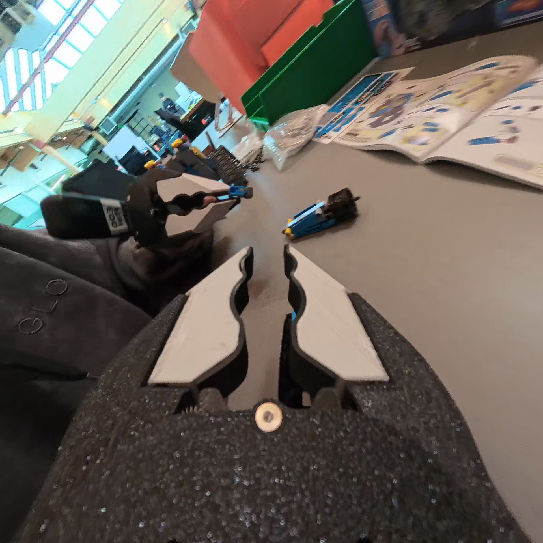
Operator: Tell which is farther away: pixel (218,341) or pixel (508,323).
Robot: pixel (508,323)
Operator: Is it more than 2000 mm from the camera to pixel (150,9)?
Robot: yes
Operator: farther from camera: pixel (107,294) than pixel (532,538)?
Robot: yes
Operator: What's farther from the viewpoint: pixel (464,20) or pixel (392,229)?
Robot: pixel (464,20)
